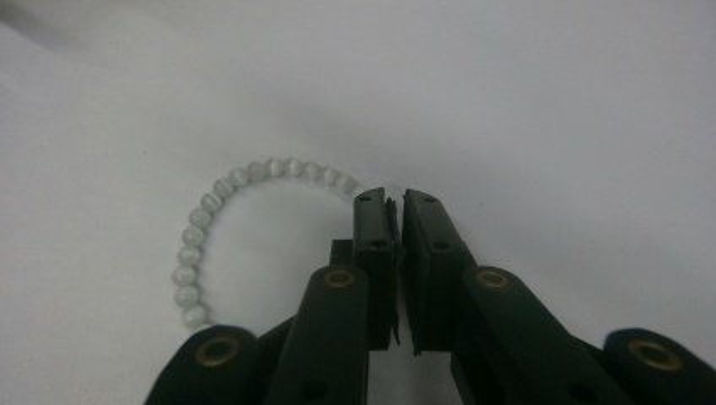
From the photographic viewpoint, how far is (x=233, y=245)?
10.8 centimetres

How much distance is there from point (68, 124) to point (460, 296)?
0.429 feet

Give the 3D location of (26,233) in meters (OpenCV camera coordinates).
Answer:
(-0.094, 0.009, 0.104)

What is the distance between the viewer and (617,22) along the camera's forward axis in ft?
0.533

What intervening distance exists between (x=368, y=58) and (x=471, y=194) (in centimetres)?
6.6

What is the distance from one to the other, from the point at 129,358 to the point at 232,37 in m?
0.113

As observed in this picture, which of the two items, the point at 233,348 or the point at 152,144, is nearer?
the point at 233,348

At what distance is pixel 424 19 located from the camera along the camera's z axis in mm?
152

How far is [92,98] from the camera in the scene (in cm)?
12.3

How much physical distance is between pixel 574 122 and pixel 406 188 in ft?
0.243

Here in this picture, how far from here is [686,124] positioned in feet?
0.470

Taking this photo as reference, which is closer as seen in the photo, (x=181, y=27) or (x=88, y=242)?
(x=88, y=242)

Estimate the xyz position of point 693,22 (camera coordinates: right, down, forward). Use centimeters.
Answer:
(15.3, -8.2, 16.7)

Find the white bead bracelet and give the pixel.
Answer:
(193,237)

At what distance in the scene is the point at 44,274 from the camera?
100mm

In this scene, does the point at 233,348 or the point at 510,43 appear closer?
the point at 233,348

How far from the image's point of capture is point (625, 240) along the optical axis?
12.1 centimetres

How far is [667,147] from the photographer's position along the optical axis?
0.452ft
